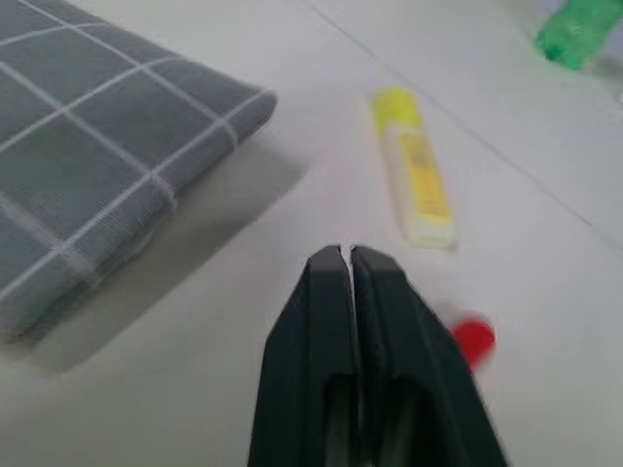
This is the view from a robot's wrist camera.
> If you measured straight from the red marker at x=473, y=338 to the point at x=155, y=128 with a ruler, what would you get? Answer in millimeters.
143
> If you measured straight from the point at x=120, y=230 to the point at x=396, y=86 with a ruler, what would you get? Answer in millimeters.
227
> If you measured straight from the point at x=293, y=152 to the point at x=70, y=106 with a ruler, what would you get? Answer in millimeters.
97
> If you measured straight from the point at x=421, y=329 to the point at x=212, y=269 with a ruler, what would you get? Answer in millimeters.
96
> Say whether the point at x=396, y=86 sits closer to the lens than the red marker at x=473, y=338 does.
No
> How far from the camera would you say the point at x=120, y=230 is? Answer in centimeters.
12.3
